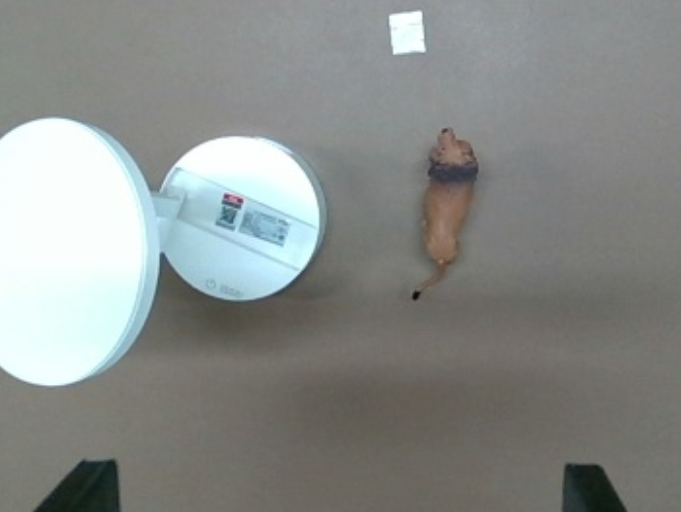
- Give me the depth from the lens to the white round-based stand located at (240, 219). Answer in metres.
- The depth is 0.54 metres.
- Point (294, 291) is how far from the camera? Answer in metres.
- Close to 0.57 metres.
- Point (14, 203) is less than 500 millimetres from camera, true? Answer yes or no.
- yes
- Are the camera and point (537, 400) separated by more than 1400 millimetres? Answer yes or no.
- no
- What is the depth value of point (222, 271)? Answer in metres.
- Estimated at 0.54 metres.
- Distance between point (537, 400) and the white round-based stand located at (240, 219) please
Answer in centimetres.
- Around 26 centimetres.
